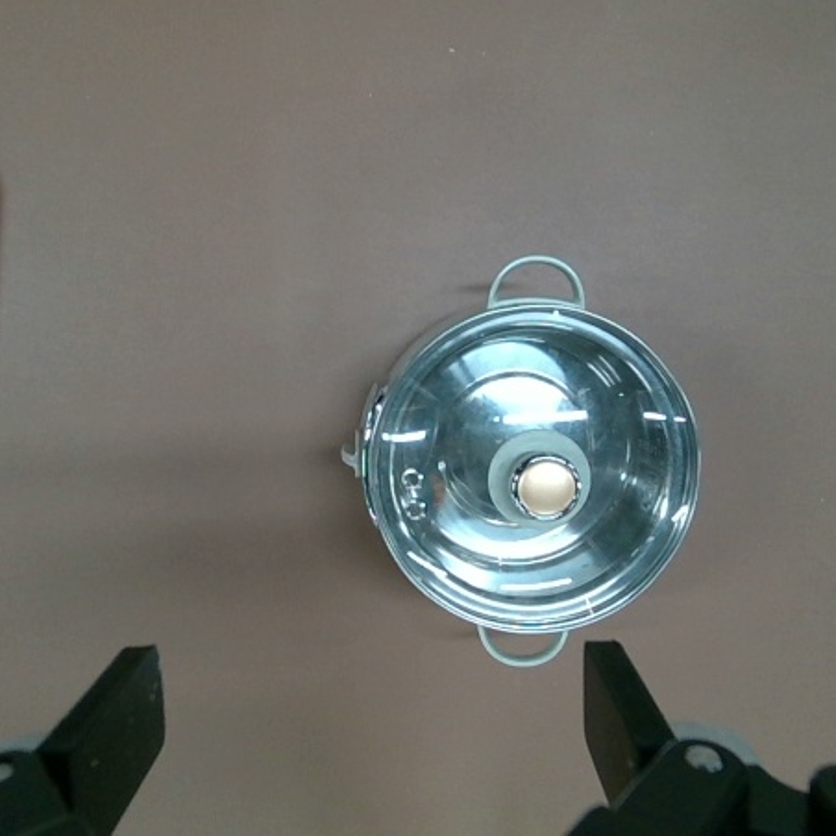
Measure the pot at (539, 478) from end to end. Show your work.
Actual size: about 25.0 cm
Edges: (412, 345), (648, 585)
Size in the image = sqrt((648 - 412)^2 + (585 - 345)^2) = 337 px
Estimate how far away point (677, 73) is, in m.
0.622
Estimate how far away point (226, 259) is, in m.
0.632
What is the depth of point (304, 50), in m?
0.618
